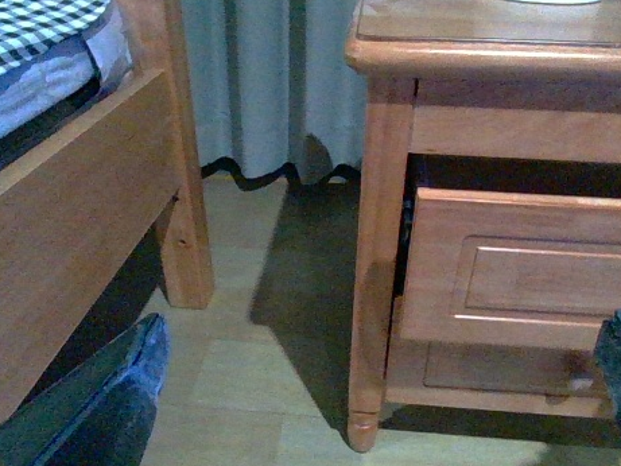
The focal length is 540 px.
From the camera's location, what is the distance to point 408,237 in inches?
18.25

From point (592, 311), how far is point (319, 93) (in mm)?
716

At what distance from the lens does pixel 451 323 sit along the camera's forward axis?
0.486 m

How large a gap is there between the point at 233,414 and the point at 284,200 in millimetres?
553

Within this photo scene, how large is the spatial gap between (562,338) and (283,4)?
76.4 cm

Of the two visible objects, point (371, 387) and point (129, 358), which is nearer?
point (129, 358)

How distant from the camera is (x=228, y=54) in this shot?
1.043 m

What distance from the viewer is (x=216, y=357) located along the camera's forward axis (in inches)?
30.19

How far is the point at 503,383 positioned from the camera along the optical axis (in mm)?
546

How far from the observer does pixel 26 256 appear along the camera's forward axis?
1.324 ft

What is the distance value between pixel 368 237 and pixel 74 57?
31.9cm

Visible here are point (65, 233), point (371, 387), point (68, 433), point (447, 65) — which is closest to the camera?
point (68, 433)

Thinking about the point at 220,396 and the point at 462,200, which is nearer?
the point at 462,200

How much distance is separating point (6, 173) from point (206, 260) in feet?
1.490

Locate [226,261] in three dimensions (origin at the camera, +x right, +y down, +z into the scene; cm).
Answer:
(-14.7, 5.1, 96.2)

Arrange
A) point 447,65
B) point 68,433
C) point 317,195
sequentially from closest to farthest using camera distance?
point 68,433, point 447,65, point 317,195

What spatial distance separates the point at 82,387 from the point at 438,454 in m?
0.627

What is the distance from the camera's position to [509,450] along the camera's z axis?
0.628 m

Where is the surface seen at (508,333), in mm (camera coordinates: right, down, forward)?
(180, 91, 482)

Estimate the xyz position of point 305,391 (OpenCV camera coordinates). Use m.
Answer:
(-0.007, 0.209, 0.715)

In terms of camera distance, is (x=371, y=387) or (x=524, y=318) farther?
(x=371, y=387)

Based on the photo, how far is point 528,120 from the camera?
38.9 centimetres

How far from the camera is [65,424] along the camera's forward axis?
7.2 centimetres
